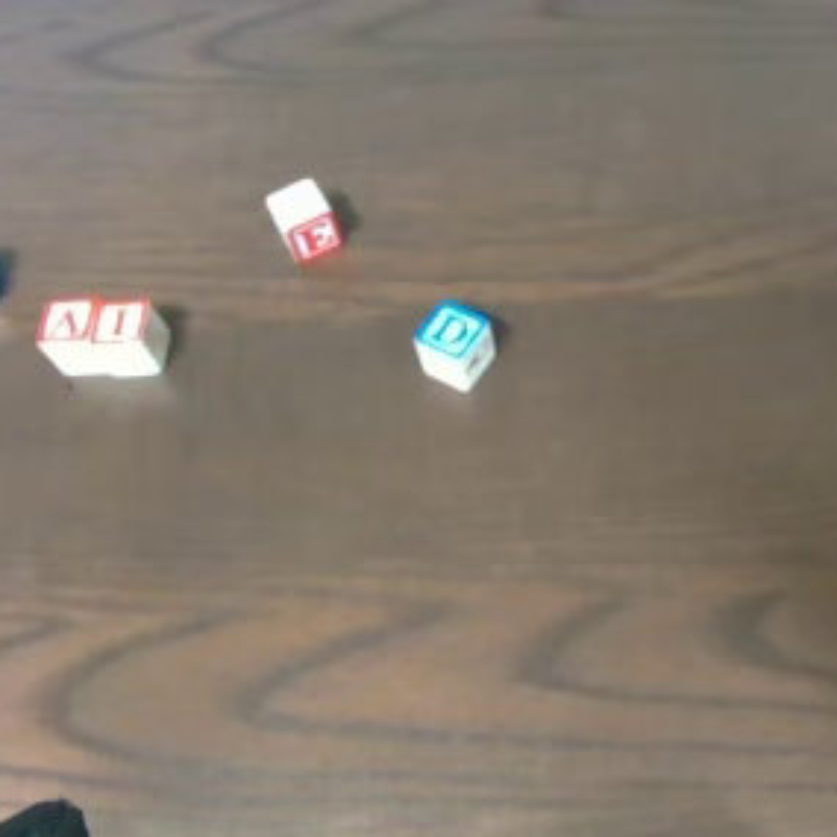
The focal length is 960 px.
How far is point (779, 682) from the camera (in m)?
0.434
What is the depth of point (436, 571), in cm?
47.2
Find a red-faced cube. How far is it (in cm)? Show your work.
Pixel: (301, 209)
Opposite edges: (288, 186), (322, 255)
Size in pixels = √((322 − 288)² + (255 − 186)²) = 77 px
Real size ≈ 4.2 cm
Depth = focal length × real size / size in pixels = 960 × 4.2 / 77 = 52.4 cm
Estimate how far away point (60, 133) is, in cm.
62.9
